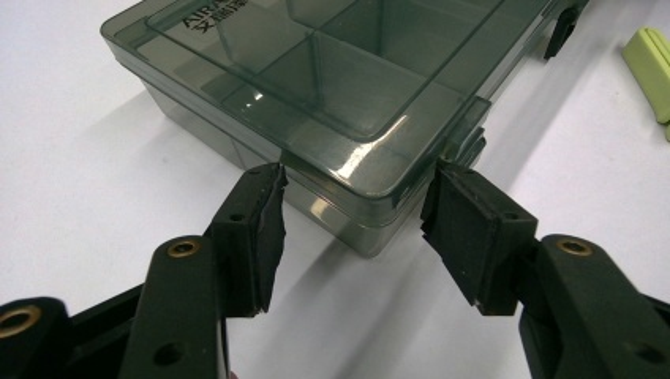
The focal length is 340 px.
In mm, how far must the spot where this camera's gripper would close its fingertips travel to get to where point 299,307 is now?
44

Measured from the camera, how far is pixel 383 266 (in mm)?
121

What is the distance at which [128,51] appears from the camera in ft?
0.416

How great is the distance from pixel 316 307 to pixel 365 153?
0.189 feet

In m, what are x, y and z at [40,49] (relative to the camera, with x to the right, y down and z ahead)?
(-0.179, -0.085, 0.207)

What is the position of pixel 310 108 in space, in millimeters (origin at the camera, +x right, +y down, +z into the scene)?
(-7, -23, 96)

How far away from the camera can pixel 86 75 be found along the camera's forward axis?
191 mm

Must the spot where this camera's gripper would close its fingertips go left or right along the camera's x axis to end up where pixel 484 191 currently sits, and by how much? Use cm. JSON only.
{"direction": "right", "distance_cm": 2.5}

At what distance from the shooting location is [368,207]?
8.4cm

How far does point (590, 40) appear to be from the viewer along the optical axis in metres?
0.185

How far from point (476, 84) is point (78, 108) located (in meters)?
0.191

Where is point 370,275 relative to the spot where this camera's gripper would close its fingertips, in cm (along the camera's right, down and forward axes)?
(0.2, 2.8, 0.8)

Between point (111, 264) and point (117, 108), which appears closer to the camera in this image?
point (111, 264)

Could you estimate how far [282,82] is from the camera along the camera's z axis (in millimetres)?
103

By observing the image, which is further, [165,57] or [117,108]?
[117,108]

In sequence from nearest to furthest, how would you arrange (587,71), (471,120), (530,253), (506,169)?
1. (530,253)
2. (471,120)
3. (506,169)
4. (587,71)

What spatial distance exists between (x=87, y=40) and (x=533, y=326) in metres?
0.267

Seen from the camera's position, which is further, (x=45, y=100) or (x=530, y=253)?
(x=45, y=100)

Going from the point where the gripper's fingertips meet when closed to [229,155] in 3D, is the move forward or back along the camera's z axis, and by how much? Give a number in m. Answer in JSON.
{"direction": "forward", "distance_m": 0.027}

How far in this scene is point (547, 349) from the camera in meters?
0.060

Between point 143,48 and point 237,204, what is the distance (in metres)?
0.091

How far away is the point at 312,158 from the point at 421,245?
0.198 feet

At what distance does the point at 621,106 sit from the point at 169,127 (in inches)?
8.36

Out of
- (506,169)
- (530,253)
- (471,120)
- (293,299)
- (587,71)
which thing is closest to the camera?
(530,253)

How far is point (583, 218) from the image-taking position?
0.417 ft

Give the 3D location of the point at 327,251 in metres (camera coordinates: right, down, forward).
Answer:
(-0.003, 0.023, 0.125)

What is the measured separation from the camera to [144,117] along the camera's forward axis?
0.170 m
